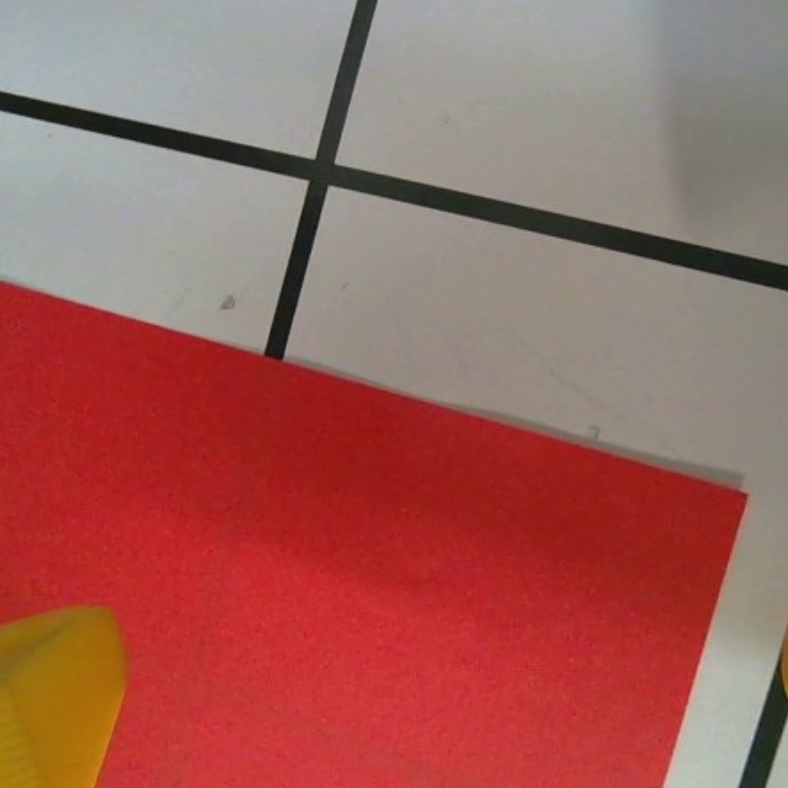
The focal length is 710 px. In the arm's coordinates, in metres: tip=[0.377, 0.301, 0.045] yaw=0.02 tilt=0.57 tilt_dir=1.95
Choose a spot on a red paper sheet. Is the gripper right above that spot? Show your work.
Red paper sheet: pixel (381, 595)
Spot straight below the gripper: (486, 588)
Gap right in the image ≈ -0.020 m
Gap up in the image ≈ -0.002 m
Image right, in the arm's axes = (cos(yaw), sin(yaw)) = (cos(0.02), sin(0.02)) = (1.000, 0.020)
Image up, in the arm's axes = (-sin(yaw), cos(yaw)) = (-0.020, 1.000)
Move = gap right · image right + gap up · image up = -0.020 · (1.000, 0.020) + (-0.002) · (-0.020, 1.000) = (-0.020, -0.002) m
Goal = tip + move = (0.377, 0.301) + (-0.020, -0.002) = (0.357, 0.299) m
Length of the move = √((-0.020)² + (-0.002)²) = 0.02010 m
Lined up (within 0.02 m)? 0.02010 ≥ 0.02, so no
